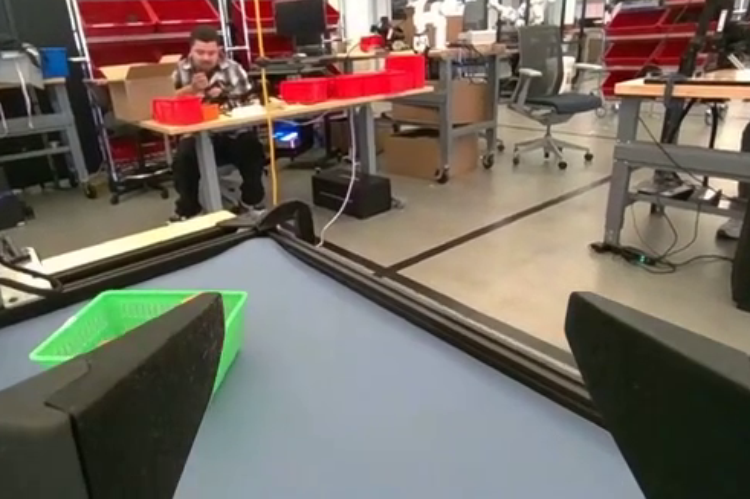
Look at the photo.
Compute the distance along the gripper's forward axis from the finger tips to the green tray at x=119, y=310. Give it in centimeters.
32.5 cm
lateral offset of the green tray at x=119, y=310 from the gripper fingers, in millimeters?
236 mm to the left
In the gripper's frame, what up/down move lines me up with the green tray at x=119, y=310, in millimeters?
191 mm down
